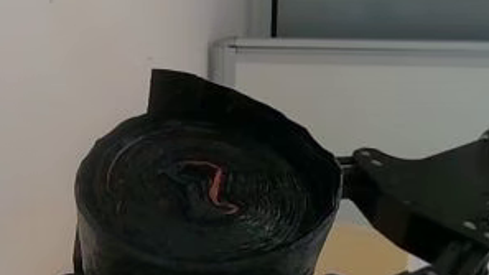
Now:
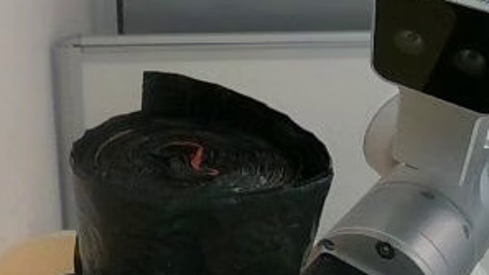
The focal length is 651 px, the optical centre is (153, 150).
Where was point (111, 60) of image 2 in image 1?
[263, 60]
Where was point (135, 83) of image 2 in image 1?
[285, 83]
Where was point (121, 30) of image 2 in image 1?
[274, 34]
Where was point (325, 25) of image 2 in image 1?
[482, 38]
